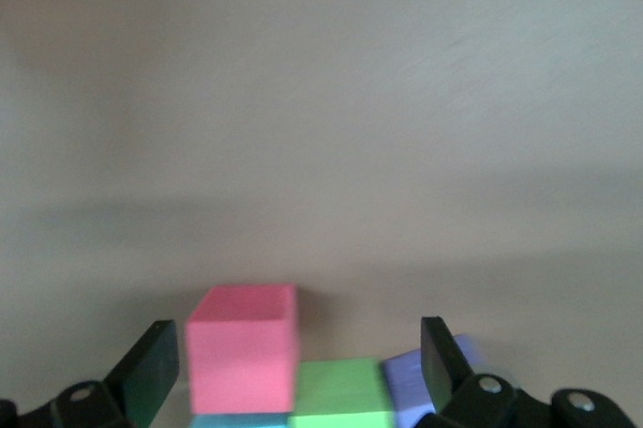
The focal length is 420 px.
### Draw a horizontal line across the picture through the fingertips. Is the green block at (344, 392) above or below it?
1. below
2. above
1

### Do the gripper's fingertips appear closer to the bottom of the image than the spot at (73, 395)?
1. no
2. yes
1

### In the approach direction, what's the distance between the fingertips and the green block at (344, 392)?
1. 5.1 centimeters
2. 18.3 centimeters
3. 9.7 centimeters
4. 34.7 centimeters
3

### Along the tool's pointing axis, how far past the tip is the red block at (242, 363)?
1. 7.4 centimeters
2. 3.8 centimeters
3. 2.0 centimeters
1

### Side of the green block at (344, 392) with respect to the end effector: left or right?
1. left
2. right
2

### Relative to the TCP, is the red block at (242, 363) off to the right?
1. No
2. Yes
1

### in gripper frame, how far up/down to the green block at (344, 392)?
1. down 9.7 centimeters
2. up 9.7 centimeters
1

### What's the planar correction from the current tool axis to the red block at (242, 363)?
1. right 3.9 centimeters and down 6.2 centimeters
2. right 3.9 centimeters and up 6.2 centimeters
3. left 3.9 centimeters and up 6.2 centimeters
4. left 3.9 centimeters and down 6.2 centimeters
4

